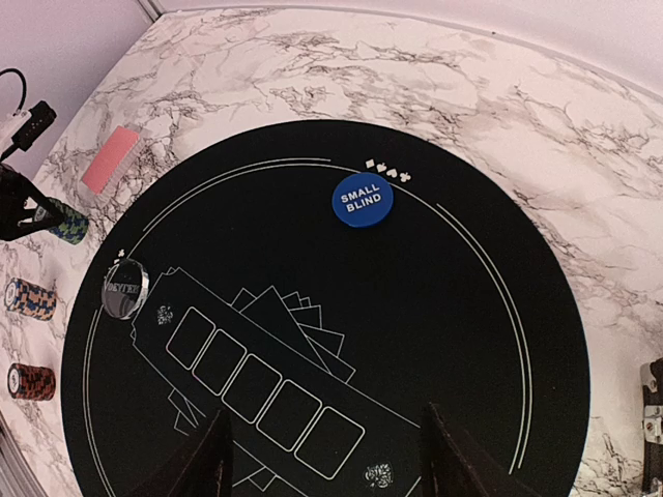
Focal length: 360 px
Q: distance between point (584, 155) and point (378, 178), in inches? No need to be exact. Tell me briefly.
Straight-line distance, point (584, 155) to point (378, 178): 7 inches.

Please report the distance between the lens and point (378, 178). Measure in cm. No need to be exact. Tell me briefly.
The z-distance from the camera to point (378, 178) is 28 centimeters.

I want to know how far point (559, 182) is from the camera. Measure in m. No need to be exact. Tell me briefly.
The camera is separated from point (559, 182) by 0.25 meters.

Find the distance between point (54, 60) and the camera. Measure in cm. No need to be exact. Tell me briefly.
Point (54, 60) lies at roughly 46 centimeters from the camera.

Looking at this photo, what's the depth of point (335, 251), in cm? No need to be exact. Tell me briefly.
The distance between the lens and point (335, 251) is 27 centimeters.

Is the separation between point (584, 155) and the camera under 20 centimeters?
no

